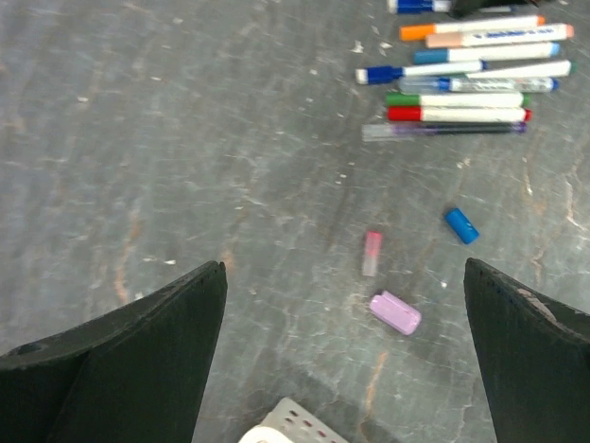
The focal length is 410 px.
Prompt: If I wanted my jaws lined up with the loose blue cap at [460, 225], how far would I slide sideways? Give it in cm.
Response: 9.8 centimetres to the right

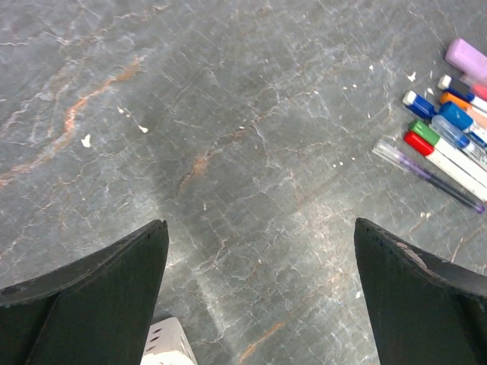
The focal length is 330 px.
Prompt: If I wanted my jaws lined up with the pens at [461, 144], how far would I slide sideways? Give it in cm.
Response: 19.8 centimetres to the right

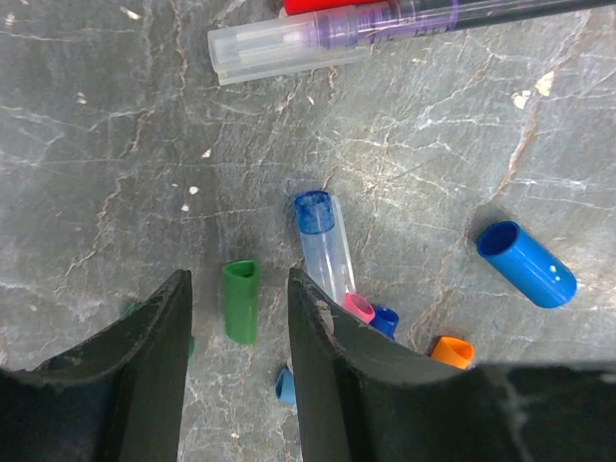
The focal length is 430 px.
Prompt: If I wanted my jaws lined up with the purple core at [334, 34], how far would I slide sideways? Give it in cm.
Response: 2.5 centimetres to the right

